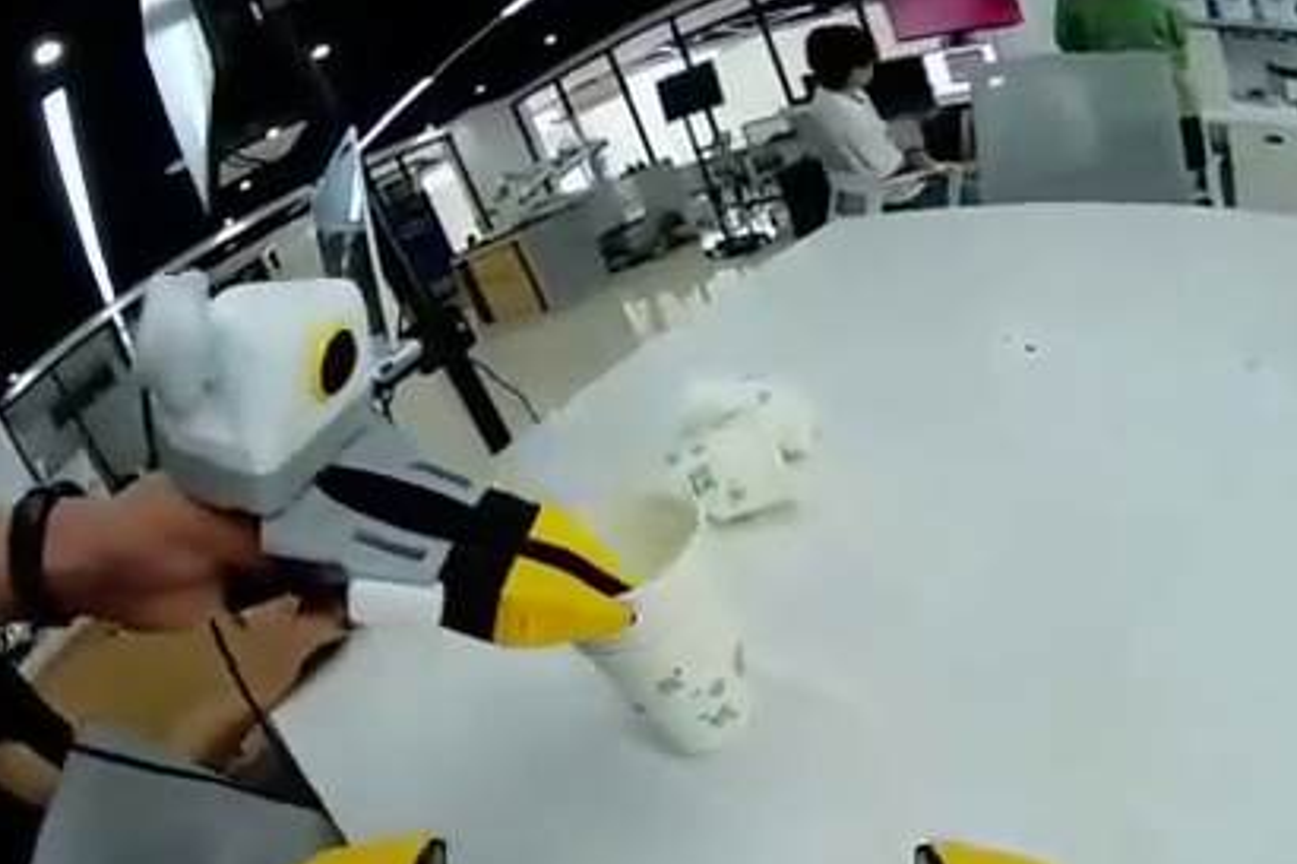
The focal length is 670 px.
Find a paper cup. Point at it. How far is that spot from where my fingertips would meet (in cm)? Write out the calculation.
Where the fingertips would meet: at (731, 797), depth ≈ 12.8 cm
Paper cup: at (675, 666), depth ≈ 26.5 cm
Forward = object depth − fingertip depth = 26.5 − 12.8 = 13.7 cm
Right of the fingertips ≈ -1.1 cm
Down from the fingertips ≈ 0.1 cm
Total distance = √(forward² + right² + down²) = √(13.7² + (-1.1)² + 0.1²) = 13.7 cm
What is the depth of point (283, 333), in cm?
17.2
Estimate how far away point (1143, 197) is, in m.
0.877
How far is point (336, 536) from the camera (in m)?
0.202
